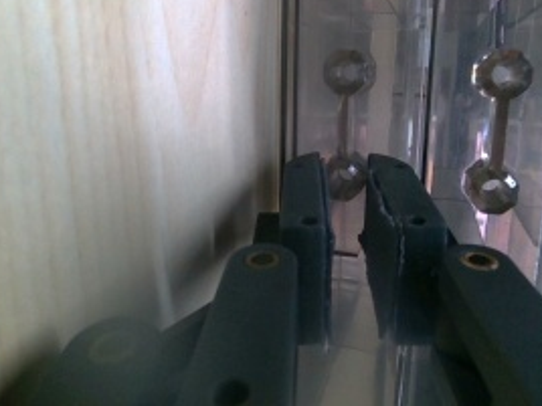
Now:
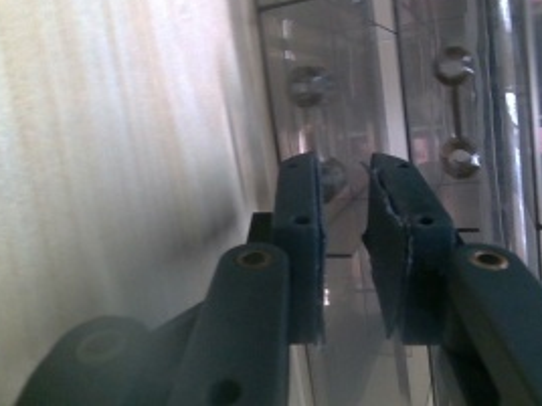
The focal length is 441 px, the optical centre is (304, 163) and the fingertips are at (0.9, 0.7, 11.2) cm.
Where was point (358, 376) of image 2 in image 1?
out of view
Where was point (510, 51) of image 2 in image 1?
out of view
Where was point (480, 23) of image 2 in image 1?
out of view
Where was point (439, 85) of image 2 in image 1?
[484, 94]
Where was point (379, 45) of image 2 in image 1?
[424, 32]
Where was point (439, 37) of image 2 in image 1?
[495, 35]
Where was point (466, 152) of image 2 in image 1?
[503, 182]
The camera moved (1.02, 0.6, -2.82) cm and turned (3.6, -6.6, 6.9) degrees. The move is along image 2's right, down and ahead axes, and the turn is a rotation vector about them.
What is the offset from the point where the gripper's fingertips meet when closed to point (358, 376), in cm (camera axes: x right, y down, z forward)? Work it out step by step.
Same point in image 1: out of view, so can't triangulate
Depth by eye ≈ 14.1 cm
Right of the camera = (x - centre x) × depth / focal length = (358 - 304) × 14.1 / 441 = 1.7 cm
Down from the camera = (y - centre y) × depth / focal length = (376 - 163) × 14.1 / 441 = 6.8 cm
From the fingertips = (right, down, depth) - fingertips = (1.7, 6.8, 14.1) - (0.9, 0.7, 11.2) = (0.8, 6.1, 2.9) cm
Would the fingertips close on that exact spot? no
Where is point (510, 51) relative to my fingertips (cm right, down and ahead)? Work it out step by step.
Same point in image 1: out of view, so can't triangulate
Depth by eye ≈ 11.7 cm
Right of the camera = (x - centre x) × depth / focal length = (510 - 304) × 11.7 / 441 = 5.5 cm
Down from the camera = (y - centre y) × depth / focal length = (51 - 163) × 11.7 / 441 = -3.0 cm
From the fingertips = (right, down, depth) - fingertips = (5.5, -3.0, 11.7) - (0.9, 0.7, 11.2) = (4.6, -3.7, 0.5) cm
Would the fingertips close on that exact spot? no
